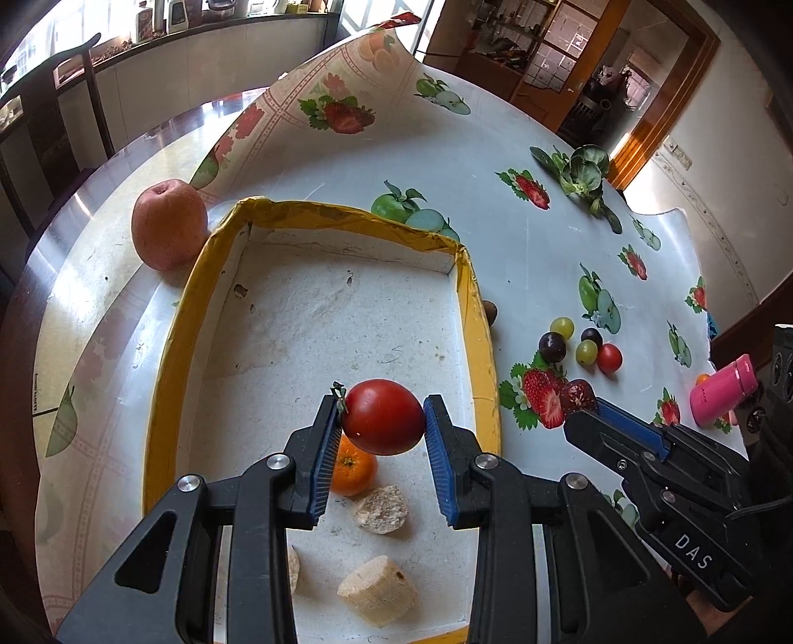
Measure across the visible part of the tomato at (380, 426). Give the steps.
Physical span ≈ 3.1 cm
Endpoints: (375, 378), (384, 456)
Span in the image = sqrt((384 - 375)^2 + (456 - 378)^2) = 79 px
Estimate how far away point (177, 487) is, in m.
0.062
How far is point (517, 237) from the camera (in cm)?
30.2
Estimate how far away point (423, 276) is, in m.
0.255
